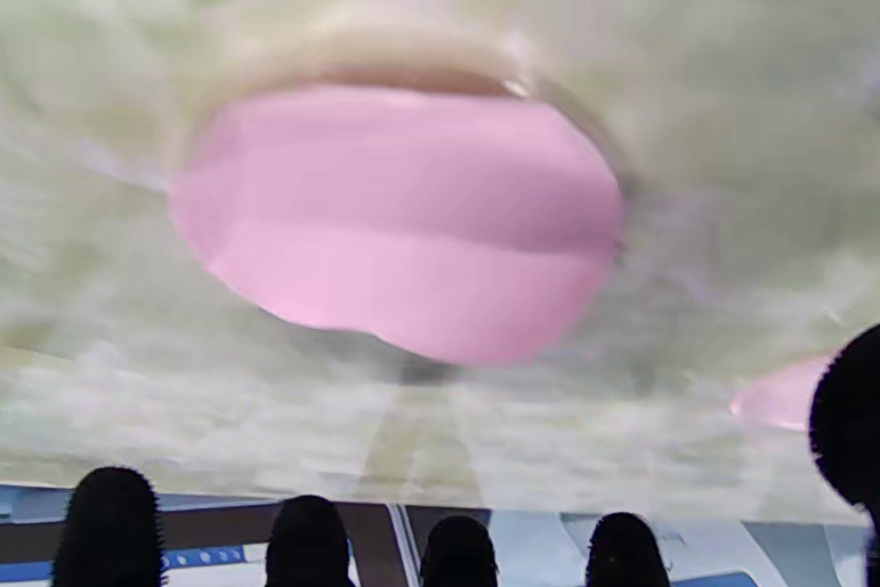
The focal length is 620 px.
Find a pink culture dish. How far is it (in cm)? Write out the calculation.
Location: (402, 212)
Opposite edges: (170, 206), (620, 241)
Apparent span = sqrt((620 - 170)^2 + (241 - 206)^2) = 451 px
True span: about 9.4 cm
Depth = focal length * true span / apparent span = 620 * 9.4 / 451 = 12.9 cm
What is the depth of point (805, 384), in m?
0.217
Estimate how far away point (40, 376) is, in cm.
23.0
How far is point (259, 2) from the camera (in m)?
0.091
